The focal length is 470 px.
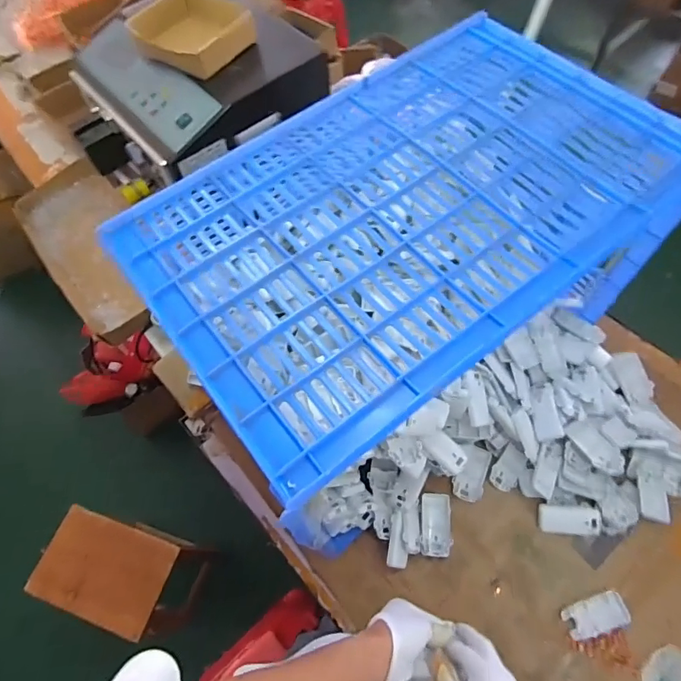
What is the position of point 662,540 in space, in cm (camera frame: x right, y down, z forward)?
(48.7, 30.2, 71.2)

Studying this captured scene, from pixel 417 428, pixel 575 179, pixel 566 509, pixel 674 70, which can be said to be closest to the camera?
pixel 575 179

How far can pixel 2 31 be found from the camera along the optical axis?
1.40 metres

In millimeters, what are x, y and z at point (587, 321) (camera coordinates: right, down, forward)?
(469, -35, 895)

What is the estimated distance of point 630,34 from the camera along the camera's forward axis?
1841mm

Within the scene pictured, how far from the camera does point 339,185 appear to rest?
1.861 feet

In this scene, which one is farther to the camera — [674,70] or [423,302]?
[674,70]

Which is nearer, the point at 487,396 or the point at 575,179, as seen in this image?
the point at 575,179

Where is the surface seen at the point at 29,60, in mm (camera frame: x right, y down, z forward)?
(-918, -827, 1391)

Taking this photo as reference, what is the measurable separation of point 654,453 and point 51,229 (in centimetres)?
131.0

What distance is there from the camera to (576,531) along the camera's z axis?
0.73m

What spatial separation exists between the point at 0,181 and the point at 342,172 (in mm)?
1688

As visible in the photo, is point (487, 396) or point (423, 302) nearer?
point (423, 302)

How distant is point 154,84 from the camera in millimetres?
922

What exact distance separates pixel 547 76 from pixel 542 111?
2.84 inches

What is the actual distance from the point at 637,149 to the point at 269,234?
0.45 m

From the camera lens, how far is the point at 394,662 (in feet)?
1.55

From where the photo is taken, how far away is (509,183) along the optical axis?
555mm

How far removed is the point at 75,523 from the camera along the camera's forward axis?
1.10m

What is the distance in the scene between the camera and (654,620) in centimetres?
67.7

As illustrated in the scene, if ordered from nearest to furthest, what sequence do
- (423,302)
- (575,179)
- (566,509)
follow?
(423,302) → (575,179) → (566,509)

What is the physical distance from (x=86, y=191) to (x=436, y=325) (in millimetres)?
1048

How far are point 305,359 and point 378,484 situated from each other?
374 mm
